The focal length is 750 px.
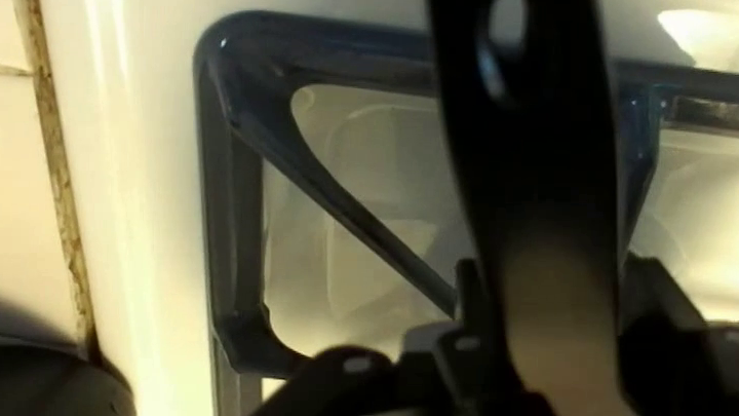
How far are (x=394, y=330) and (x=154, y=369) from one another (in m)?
0.096

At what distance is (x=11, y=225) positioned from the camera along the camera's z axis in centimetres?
26.7

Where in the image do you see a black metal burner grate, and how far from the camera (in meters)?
(236, 222), 0.262 meters

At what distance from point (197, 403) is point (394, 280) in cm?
9.9

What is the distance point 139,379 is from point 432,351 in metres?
0.208

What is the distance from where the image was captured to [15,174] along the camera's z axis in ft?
0.835

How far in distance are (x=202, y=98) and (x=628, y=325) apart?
0.470ft

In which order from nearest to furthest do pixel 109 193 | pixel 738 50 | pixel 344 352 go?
pixel 344 352 < pixel 738 50 < pixel 109 193

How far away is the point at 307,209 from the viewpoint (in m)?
0.273

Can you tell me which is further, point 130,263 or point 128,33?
point 130,263

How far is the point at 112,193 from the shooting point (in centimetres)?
25.9

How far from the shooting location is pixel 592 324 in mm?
126

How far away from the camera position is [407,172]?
0.263 meters

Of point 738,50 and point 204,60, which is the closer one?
point 738,50

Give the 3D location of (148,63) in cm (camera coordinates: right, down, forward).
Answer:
(-6.5, -4.3, 23.0)

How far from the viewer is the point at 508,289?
12.5 centimetres

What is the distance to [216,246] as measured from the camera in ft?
0.880

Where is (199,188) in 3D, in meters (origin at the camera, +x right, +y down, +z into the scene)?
(-0.056, -0.006, 0.256)
